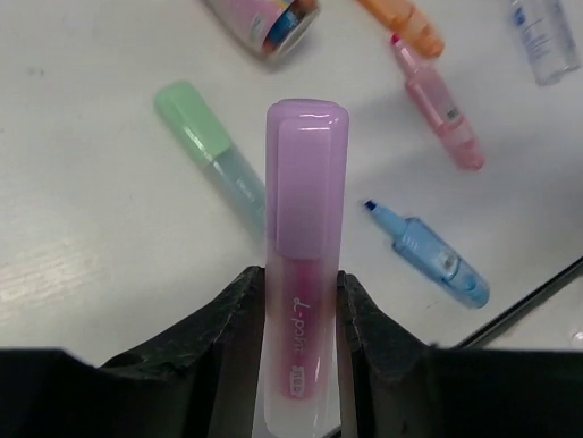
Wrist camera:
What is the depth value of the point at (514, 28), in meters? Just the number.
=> 0.377
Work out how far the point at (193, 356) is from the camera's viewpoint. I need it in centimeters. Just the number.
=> 7.6
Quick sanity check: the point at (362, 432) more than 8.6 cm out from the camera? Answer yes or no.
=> No
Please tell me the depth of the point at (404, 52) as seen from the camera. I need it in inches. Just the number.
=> 12.5
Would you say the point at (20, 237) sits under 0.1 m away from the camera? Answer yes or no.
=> No
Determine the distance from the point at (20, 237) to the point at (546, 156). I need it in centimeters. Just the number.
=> 38.1
